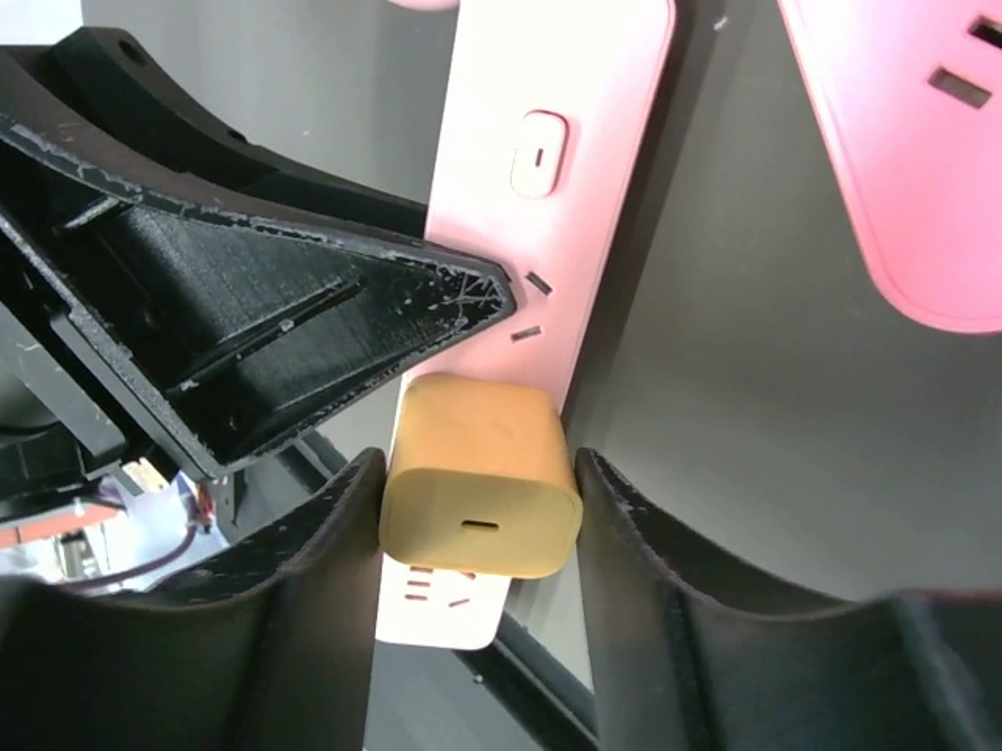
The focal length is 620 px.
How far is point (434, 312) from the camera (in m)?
0.14
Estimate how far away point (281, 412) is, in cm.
15.0
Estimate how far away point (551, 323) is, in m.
0.15
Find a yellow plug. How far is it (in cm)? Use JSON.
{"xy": [478, 499], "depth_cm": 12.6}
